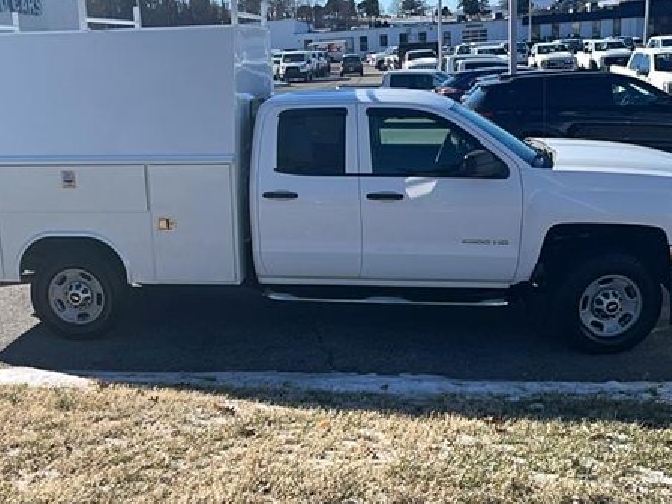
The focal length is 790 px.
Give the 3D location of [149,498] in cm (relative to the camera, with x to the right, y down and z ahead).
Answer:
(-83, 110, 351)

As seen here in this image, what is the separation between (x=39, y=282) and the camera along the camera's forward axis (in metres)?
6.12

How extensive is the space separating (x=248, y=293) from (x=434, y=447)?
3765 mm

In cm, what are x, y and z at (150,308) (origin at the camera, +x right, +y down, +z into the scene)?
(-169, 51, 711)

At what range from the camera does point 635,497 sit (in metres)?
3.54

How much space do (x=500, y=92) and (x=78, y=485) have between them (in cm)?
1063

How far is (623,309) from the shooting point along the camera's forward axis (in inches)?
226

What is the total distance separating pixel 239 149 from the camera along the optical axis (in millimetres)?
5821

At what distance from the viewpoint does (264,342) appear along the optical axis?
20.6ft

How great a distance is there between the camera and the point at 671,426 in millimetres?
4373

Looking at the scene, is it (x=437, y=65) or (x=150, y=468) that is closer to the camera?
(x=150, y=468)

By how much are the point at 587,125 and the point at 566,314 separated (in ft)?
25.5

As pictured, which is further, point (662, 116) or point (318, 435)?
point (662, 116)

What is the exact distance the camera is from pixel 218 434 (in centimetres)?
425

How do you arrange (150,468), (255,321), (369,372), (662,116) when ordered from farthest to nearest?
(662,116), (255,321), (369,372), (150,468)

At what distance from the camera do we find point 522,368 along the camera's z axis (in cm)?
562

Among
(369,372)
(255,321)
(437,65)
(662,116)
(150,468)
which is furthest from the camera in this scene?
(437,65)

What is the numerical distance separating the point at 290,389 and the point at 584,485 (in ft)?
6.83

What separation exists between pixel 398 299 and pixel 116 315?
224 cm

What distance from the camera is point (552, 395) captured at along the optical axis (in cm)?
497

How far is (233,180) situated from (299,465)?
2.51 m

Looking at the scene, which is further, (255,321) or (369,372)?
(255,321)

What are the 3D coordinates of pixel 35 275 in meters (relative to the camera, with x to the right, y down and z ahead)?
(-2.40, 0.19, 6.15)
